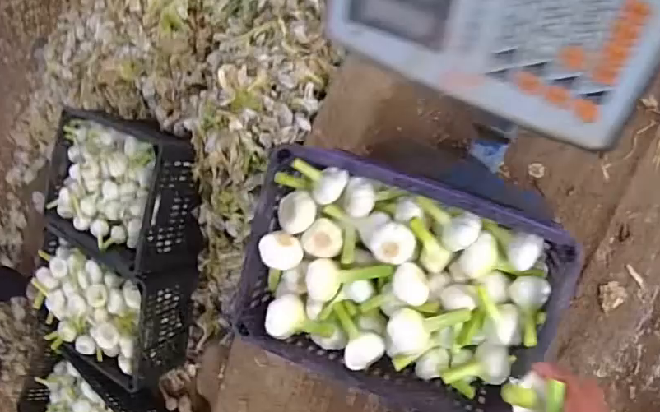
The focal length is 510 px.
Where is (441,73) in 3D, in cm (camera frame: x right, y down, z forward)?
(7.7, -9.9, 36.2)

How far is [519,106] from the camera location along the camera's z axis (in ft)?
1.11

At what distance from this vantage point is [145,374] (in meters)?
1.18

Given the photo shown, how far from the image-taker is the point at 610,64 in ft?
0.92

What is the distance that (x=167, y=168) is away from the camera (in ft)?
3.57

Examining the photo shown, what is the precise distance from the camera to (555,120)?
32.8 cm

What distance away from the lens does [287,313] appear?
744 millimetres

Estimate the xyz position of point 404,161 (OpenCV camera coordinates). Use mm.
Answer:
(142, -87, 975)

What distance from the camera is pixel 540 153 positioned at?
2.994 ft

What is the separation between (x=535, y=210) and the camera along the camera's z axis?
817 millimetres

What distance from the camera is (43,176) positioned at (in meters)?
1.65
